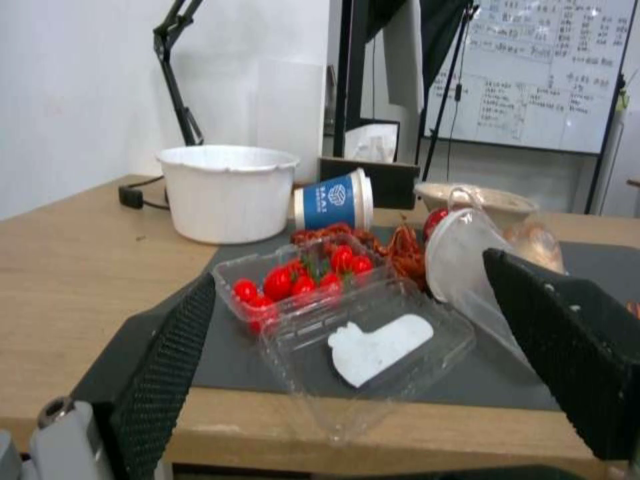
The spot at <178, 262> is farther from the camera than the spot at <489, 449> by 20.1 cm.
A string stretched from the spot at <178, 262> to the spot at <571, 141> would measure 319.8 cm.
Seen from the camera, of the spot at <195, 147> and the spot at <58, 239> the further one is the spot at <195, 147>.
The spot at <102, 205> sits deeper in the scene than the spot at <84, 343>, by 32.4 cm.
Measured from the camera, the spot at <571, 141> is 261.6 cm away.
